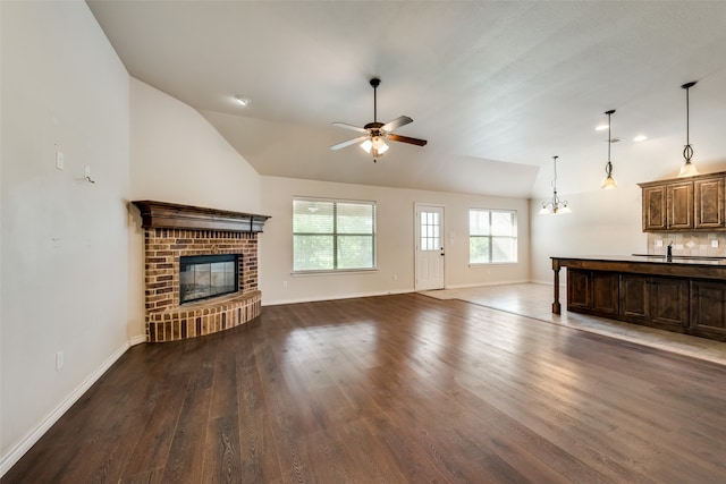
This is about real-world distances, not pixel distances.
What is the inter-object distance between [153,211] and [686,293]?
6447mm

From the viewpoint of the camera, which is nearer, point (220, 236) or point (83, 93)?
point (83, 93)

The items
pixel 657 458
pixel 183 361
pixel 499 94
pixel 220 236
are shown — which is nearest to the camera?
pixel 657 458

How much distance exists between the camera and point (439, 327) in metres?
4.24

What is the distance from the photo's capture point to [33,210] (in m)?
1.85

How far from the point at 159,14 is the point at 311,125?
2439 millimetres

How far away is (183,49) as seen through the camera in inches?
111

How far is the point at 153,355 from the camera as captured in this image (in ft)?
10.3

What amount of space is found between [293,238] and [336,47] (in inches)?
150

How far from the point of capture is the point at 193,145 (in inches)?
162

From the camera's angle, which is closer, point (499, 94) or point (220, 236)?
point (499, 94)

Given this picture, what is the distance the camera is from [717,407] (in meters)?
2.12

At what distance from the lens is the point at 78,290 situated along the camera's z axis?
237 cm

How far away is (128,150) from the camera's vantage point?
3375mm

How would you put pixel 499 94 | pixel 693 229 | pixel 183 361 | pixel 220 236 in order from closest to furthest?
pixel 183 361, pixel 499 94, pixel 220 236, pixel 693 229

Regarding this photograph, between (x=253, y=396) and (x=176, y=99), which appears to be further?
(x=176, y=99)

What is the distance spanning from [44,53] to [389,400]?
11.0 feet

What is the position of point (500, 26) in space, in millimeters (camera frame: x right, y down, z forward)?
(1112, -1739, 2439)

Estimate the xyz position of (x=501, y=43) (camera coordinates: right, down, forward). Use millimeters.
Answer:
(1216, -1737, 2646)

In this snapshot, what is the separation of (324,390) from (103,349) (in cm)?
213

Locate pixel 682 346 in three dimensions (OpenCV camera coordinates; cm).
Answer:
(353, 115, 334)

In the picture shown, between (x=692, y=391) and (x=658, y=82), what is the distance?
3.12 m

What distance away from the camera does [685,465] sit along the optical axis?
159 cm
